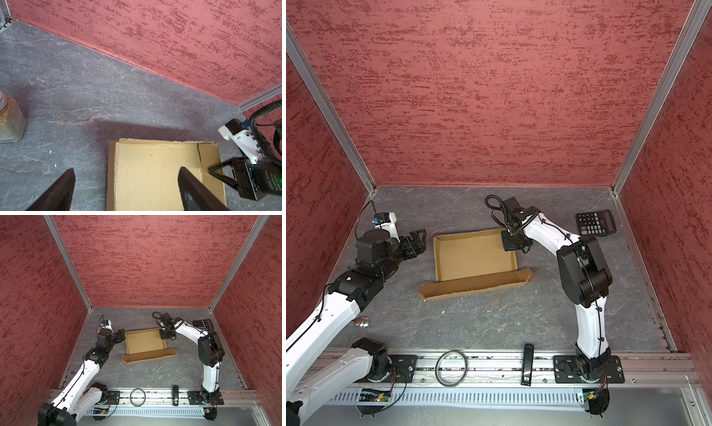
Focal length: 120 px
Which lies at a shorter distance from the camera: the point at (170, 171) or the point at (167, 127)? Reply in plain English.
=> The point at (170, 171) is closer to the camera.
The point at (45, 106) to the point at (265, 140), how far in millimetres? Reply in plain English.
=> roughly 496 mm
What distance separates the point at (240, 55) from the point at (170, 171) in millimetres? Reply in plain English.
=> They're about 532 mm apart.
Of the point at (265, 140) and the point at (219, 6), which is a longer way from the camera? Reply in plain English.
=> The point at (219, 6), it's more distant.
